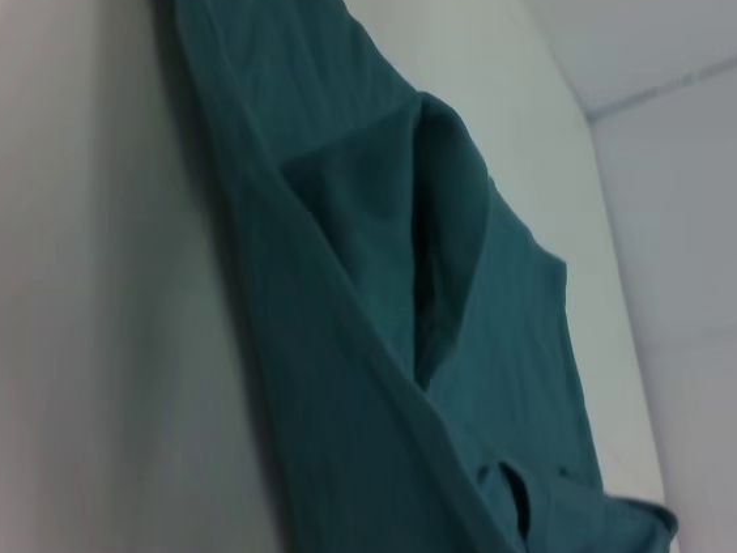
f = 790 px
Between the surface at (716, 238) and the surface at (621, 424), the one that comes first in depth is the surface at (621, 424).
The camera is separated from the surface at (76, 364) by 22.2 cm.
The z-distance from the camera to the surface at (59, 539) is 20.1 cm.
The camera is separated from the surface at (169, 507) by 23.3 cm.
